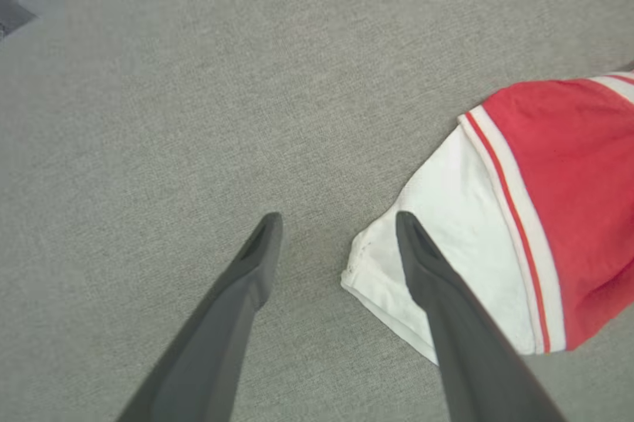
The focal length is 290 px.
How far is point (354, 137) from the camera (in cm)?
18.5
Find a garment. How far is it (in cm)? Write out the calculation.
Position in the image: (553, 198)
Opposite edges: (505, 88), (567, 348)
Span in pixels = sqrt((567 - 505)**2 + (348 - 88)**2) = 267 px
Real span ~ 16.9 cm
Distance from the camera = focal length * real span / span in pixels = 290 * 16.9 / 267 = 18.4 cm
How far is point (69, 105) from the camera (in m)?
0.192
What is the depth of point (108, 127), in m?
0.189
